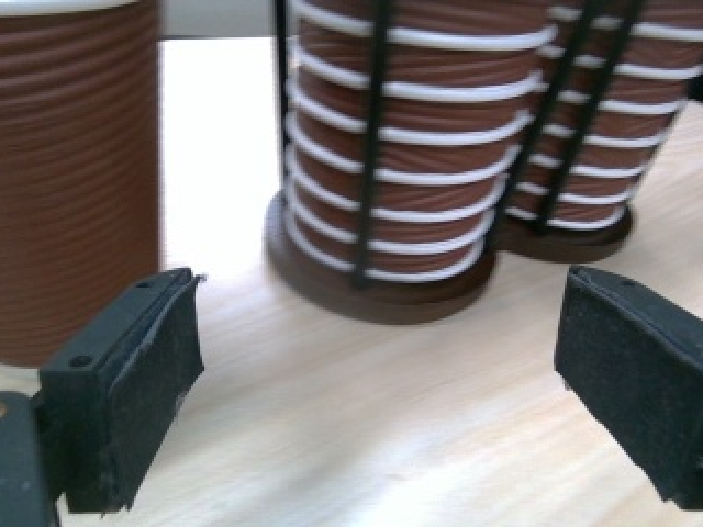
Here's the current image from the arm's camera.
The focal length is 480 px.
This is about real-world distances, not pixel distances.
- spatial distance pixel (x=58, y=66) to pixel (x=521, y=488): 6.3 in
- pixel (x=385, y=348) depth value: 7.0 in
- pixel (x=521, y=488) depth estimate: 5.6 in
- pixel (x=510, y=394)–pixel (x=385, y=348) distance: 1.8 in
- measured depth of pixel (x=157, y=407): 3.1 in
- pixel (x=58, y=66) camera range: 3.8 in
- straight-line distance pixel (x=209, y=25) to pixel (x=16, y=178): 61.5 in
